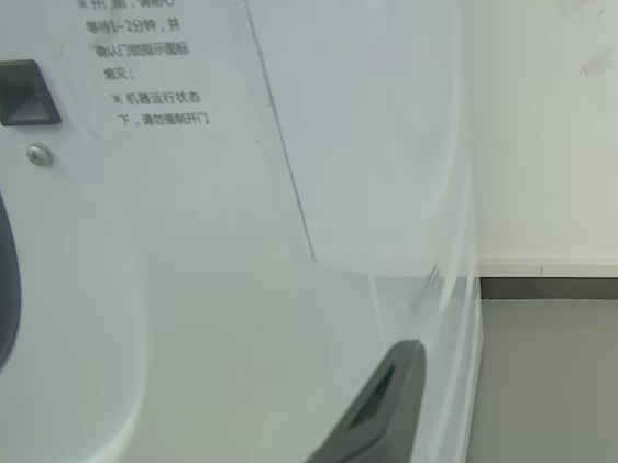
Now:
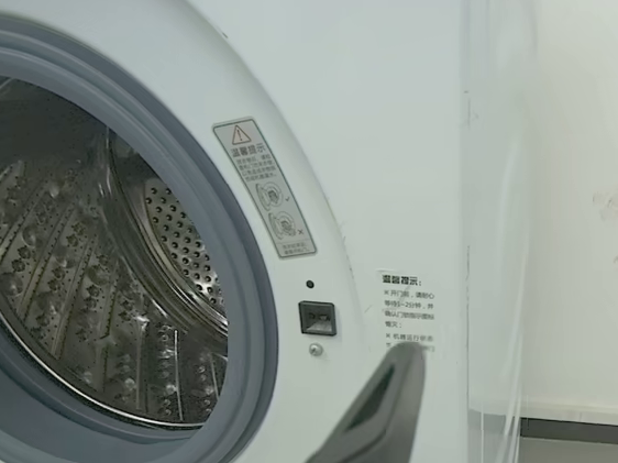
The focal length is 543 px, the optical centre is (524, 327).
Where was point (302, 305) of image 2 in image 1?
out of view
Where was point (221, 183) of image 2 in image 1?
out of view
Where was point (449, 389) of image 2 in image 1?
[260, 198]
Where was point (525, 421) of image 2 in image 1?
[485, 282]
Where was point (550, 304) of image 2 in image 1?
[503, 134]
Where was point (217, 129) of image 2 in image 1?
out of view
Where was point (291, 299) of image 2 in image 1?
out of view
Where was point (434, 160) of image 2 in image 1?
out of view
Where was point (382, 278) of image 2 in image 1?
out of view
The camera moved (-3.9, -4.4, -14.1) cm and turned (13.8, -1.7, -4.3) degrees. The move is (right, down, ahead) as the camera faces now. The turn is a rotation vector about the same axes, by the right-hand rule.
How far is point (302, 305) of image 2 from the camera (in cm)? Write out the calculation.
Same point in image 1: out of view, so can't triangulate
Depth ~ 34.7 cm
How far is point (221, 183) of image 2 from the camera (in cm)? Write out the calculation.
Same point in image 1: out of view, so can't triangulate
Depth ~ 32.3 cm
